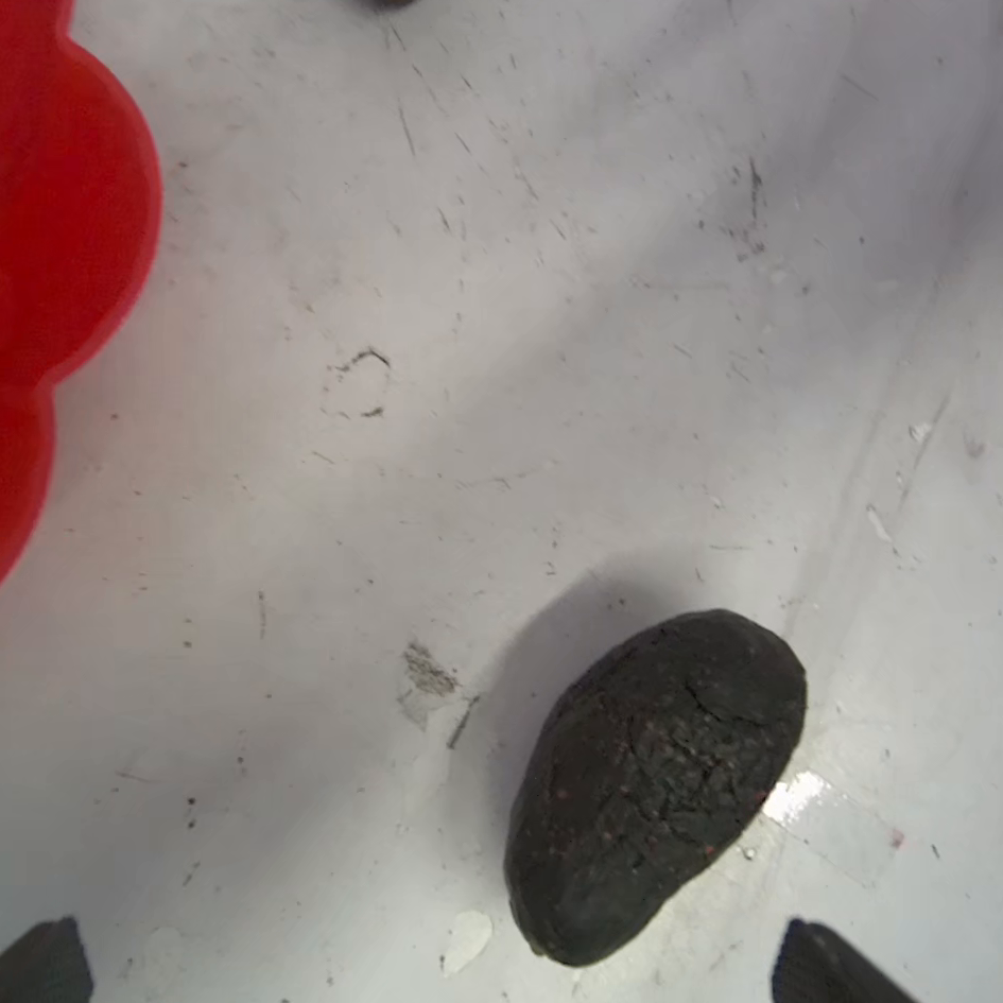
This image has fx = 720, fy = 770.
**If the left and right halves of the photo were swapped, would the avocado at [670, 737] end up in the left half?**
Yes.

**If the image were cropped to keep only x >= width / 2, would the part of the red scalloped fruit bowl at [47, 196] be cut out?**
Yes.

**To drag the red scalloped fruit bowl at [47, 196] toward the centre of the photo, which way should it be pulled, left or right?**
Right.

